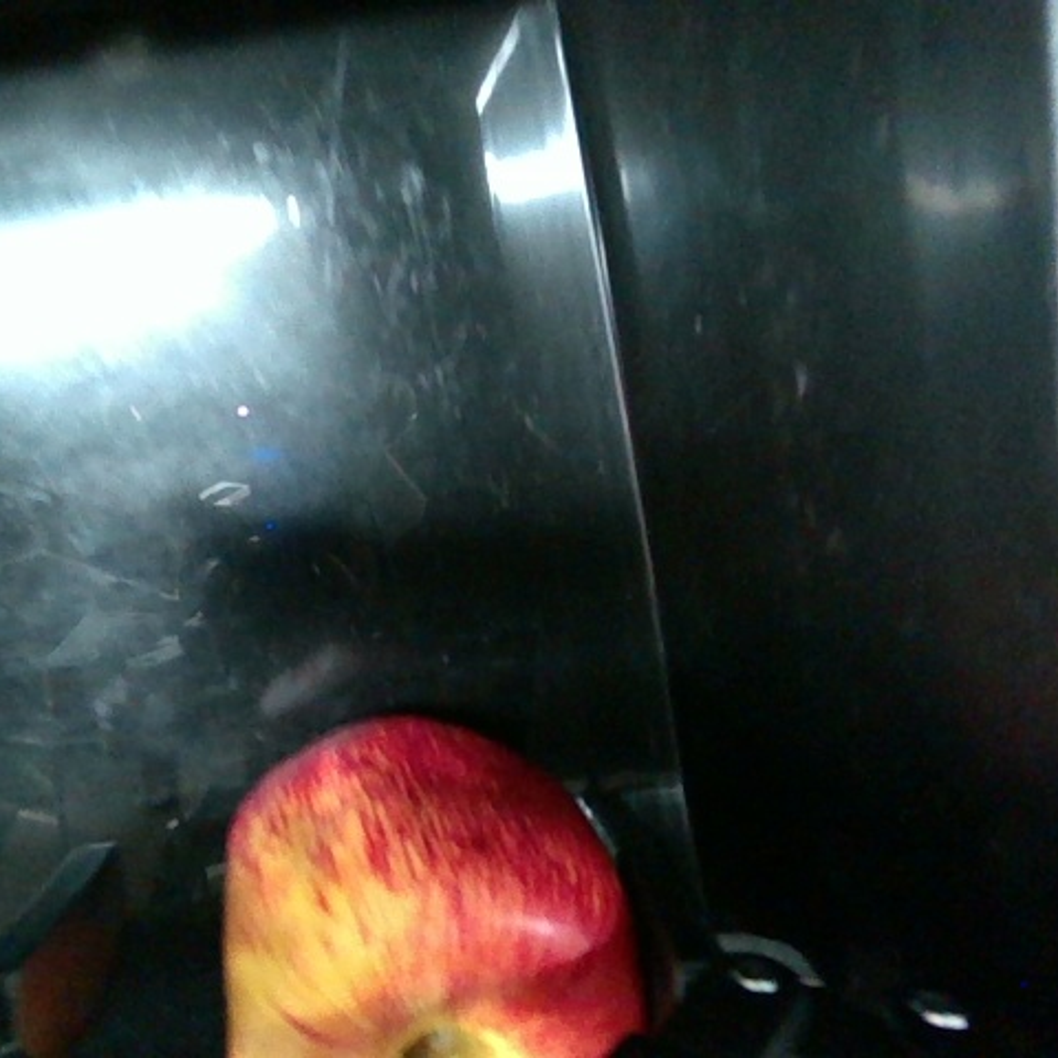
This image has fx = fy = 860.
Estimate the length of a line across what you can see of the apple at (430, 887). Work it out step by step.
Real span ≈ 5.8 cm
Endpoints: (225, 887), (622, 887)
Span in pixels = 622 - 225 = 397 px
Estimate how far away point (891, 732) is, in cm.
12.0
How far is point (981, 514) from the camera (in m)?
0.096
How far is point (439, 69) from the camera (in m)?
0.161
